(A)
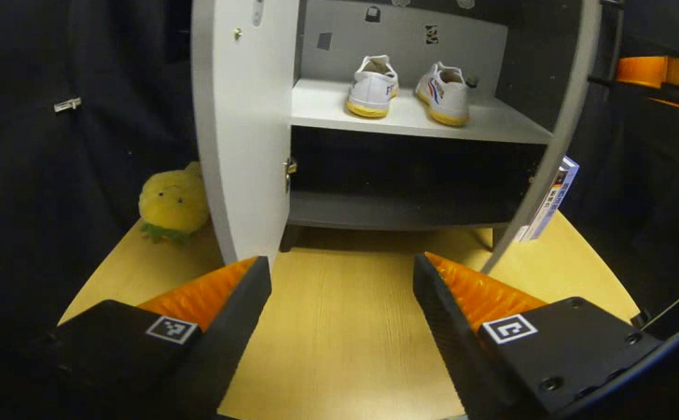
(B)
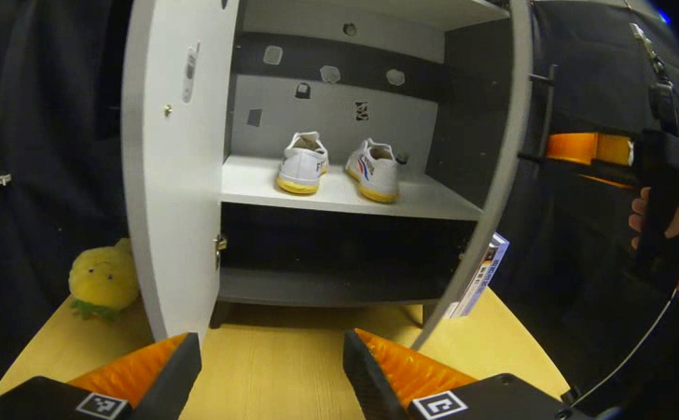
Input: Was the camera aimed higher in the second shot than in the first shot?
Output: yes
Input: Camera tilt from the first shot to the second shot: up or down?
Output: up
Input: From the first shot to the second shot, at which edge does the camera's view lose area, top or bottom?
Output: bottom
